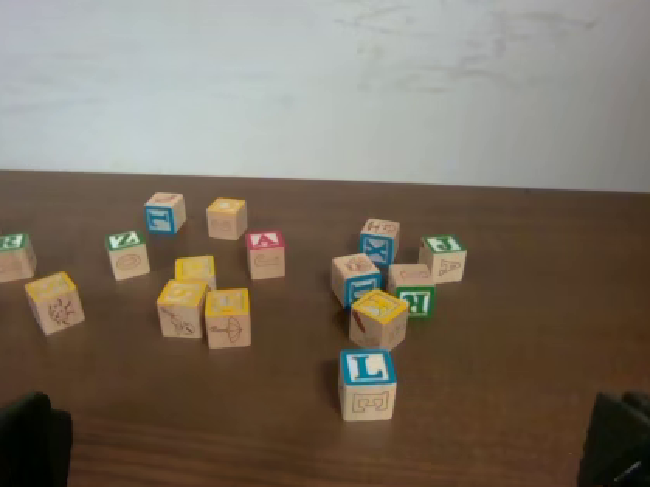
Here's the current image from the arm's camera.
the cube at 225,309 est. width (millimeters)	30
the plain wooden block at 13,261 z distance from camera (millimeters)	434
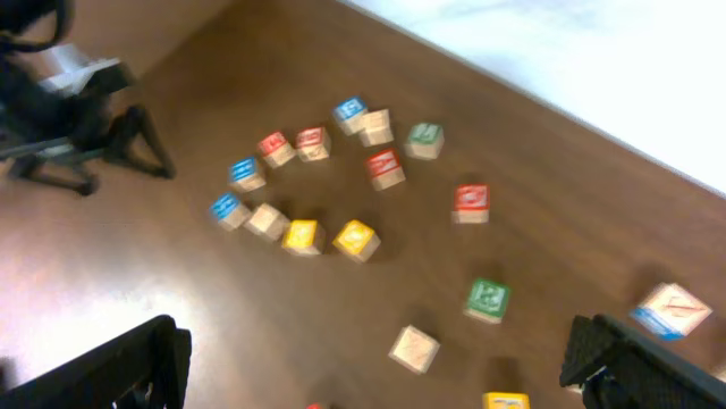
the cube at 383,164 z distance from camera (millimeters)	437
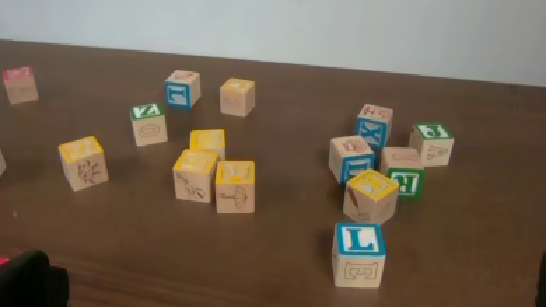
the plain wooden block at 195,164 z distance from camera (millimeters)	372
